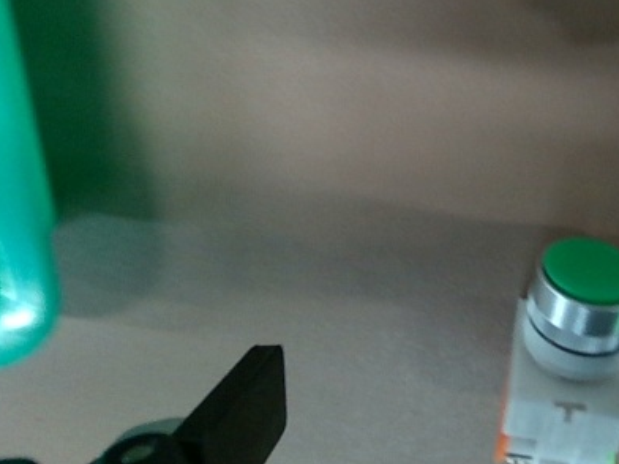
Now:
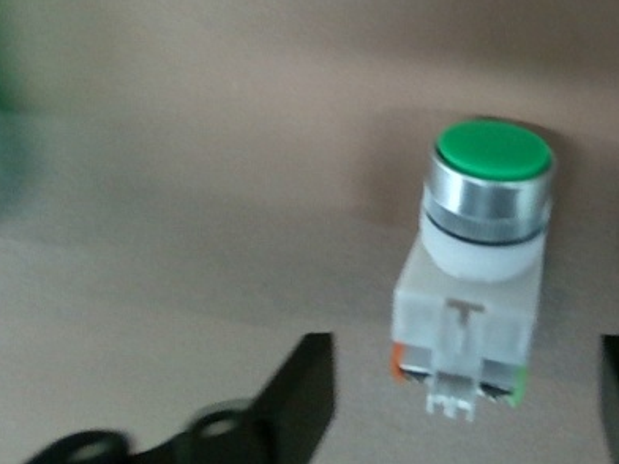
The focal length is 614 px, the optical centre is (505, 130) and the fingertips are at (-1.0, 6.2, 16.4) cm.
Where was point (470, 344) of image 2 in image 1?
[571, 436]
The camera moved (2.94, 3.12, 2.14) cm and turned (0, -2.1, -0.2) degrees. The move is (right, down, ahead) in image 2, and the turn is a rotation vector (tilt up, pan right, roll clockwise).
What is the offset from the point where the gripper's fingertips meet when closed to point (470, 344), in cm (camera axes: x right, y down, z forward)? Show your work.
In image 1: (571, 436)
Lens distortion: small
Without the rotation = (571, 436) rotated by (0, 2.1, 0.2) degrees = (593, 438)
Disparity in x = 593 - 470 = 123 px
Pixels from centre = 593 - 505 = 88 px
Depth = (focal length * move right - pixels from centre * move ahead) / disparity = (614 * 2.94 - 88 * 2.14) / 123 = (1805.16 - 188.32) / 123 = 1616.84 / 123 = 13.1 cm
Right of the camera = (x - centre x) * depth / focal length = (470 - 505) * 13.1 / 614 = -0.7 cm
Down from the camera = (y - centre y) * depth / focal length = (344 - 130) * 13.1 / 614 = 4.6 cm
From the fingertips = (right, down, depth) - fingertips = (-0.7, 4.6, 13.1) - (-1.0, 6.2, 16.4) = (0.3, -1.6, -3.3) cm
Between the fingers? no
